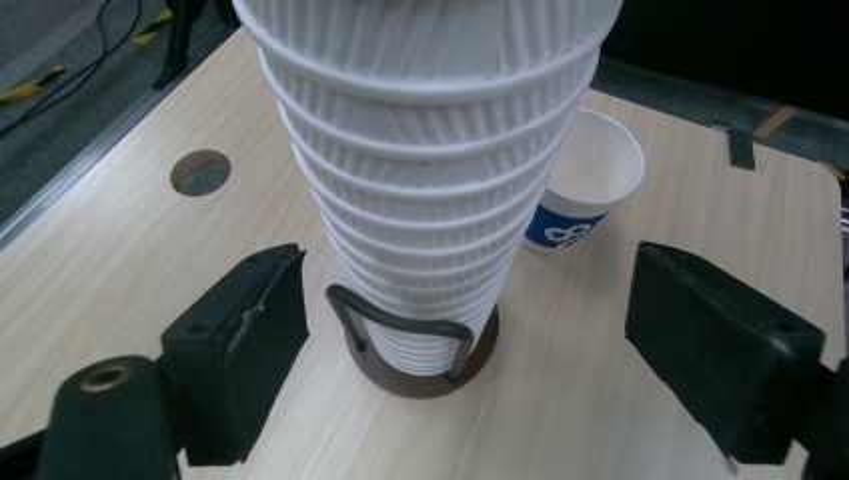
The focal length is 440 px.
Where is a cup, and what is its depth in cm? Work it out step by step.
Location: (599, 167)
Endpoints: (563, 248), (619, 125)
Apparent size = √((619 - 563)² + (248 - 125)²) = 135 px
Actual size ≈ 9.3 cm
Distance from the camera = focal length × actual size / apparent size = 440 × 9.3 / 135 = 30.3 cm
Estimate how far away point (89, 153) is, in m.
1.145
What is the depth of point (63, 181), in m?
1.091
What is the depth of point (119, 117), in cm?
124.1
